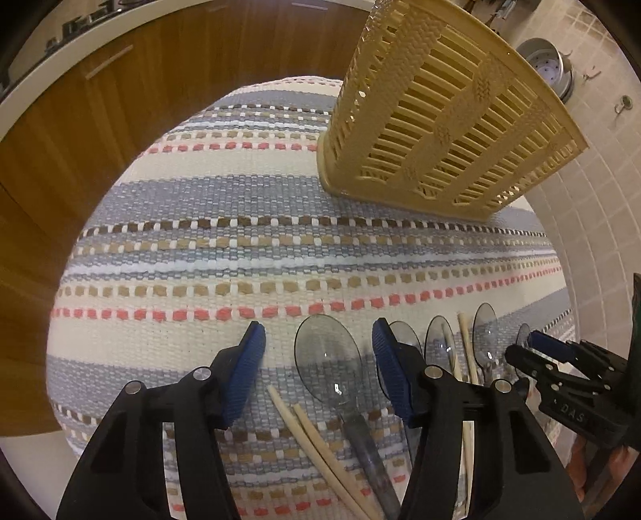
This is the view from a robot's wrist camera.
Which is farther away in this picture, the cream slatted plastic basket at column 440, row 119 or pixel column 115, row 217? Pixel column 115, row 217
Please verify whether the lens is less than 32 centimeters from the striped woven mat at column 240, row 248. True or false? True
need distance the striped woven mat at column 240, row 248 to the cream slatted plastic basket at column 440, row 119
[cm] Roughly 13.7 centimeters
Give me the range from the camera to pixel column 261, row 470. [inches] Roughly 3.9 inches
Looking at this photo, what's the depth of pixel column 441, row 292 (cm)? Roughly 16.9 centimeters
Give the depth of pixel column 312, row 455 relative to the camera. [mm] Roughly 107 millimeters
